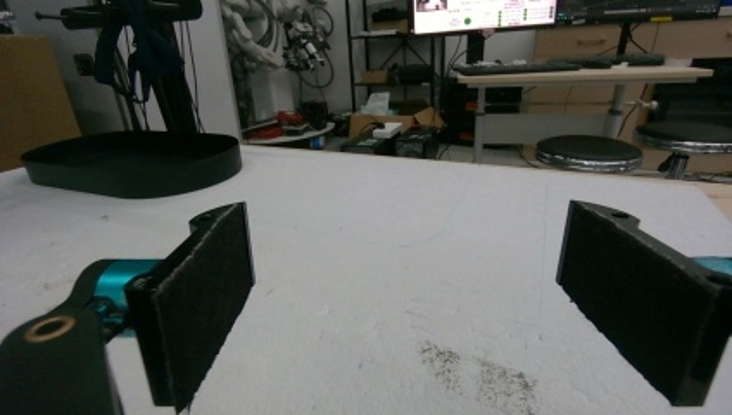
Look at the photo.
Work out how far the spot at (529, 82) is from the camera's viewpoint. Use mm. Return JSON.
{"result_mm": 1278}
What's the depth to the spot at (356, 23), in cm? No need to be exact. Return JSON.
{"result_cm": 306}
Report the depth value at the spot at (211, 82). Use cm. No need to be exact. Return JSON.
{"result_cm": 202}
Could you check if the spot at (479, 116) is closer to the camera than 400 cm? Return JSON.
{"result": true}
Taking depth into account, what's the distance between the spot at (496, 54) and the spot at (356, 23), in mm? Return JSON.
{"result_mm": 1144}
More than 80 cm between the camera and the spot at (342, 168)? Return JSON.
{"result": false}
